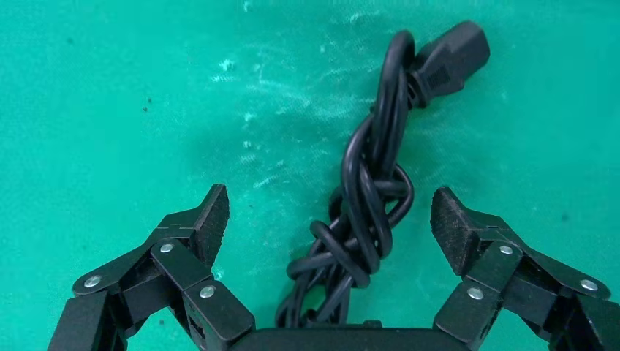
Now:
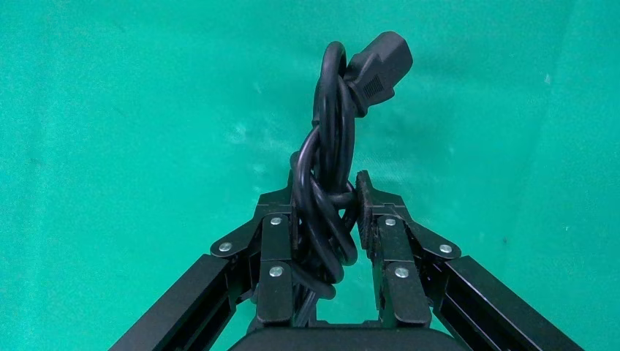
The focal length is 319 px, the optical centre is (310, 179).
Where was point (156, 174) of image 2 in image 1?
[118, 120]
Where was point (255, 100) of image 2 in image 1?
[244, 24]
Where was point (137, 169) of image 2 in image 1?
[94, 113]
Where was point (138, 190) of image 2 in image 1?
[97, 140]
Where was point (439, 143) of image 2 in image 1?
[488, 91]
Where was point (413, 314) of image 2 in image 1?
on the gripper
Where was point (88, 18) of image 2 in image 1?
out of view
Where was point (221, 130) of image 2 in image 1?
[199, 64]
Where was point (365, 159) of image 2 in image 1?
hidden
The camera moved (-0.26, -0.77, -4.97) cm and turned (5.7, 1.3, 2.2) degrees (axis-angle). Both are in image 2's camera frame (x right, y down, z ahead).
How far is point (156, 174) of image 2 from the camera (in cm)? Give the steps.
In image 1: (118, 120)
Lens distortion: small
Without the rotation = (118, 120) rotated by (-5.7, -1.3, -2.2) degrees = (109, 159)
Shift in x = 109 - 156 = -47 px
Pixels from centre = 109 - 310 = -201 px
Depth = (focal length * move right - pixels from centre * move ahead) / shift = (319 * (-0.26) - (-201) * (-4.97)) / (-47) = (-82.94 - 998.97) / (-47) = -1081.91 / (-47) = 23.0 cm
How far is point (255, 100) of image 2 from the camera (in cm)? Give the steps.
In image 1: (244, 24)
Lens distortion: small
Without the rotation = (244, 24) rotated by (-5.7, -1.3, -2.2) degrees = (234, 64)
Shift in y = 64 - 100 = -36 px
Pixels from centre = 64 - 179 = -115 px
Depth = (focal length * move down - pixels from centre * move ahead) / shift = (319 * (-0.77) - (-115) * (-4.97)) / (-36) = (-245.63 - 571.55) / (-36) = -817.18 / (-36) = 22.7 cm
